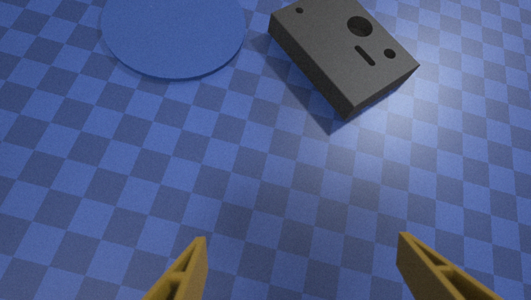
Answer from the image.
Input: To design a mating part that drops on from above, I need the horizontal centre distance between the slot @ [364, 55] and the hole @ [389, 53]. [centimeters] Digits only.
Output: 2
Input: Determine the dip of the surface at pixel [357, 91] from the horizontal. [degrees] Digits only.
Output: 0
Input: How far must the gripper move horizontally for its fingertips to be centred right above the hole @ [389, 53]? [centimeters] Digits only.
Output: 17
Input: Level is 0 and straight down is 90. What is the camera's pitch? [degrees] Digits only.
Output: 66
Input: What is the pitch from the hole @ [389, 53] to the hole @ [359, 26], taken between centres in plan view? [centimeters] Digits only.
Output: 3
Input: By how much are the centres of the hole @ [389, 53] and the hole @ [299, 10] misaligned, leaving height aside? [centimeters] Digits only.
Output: 7
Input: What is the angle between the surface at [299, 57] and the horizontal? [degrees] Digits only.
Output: 90
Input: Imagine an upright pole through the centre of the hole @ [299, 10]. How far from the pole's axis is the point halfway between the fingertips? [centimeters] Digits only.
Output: 18
